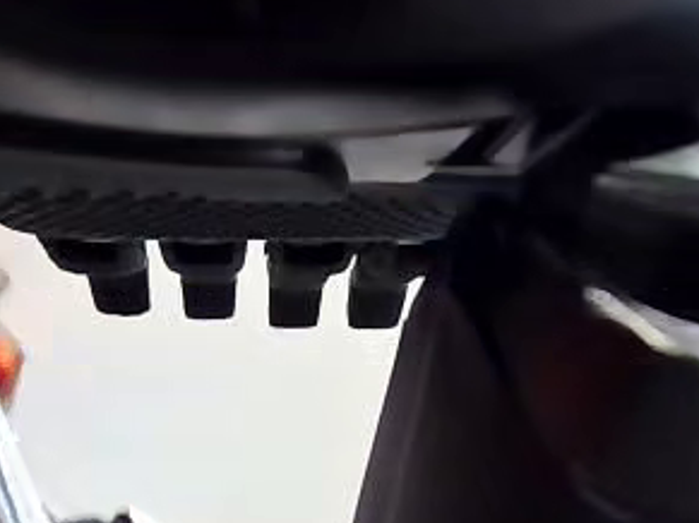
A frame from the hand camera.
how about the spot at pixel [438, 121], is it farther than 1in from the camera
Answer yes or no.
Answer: yes
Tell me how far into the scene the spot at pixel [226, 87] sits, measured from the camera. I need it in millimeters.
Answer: 50mm
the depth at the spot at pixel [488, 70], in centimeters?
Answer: 5.0cm
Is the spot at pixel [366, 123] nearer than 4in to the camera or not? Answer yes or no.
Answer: yes
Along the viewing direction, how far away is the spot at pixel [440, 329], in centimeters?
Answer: 6.6cm
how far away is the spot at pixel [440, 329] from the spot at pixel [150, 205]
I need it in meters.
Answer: 0.030m
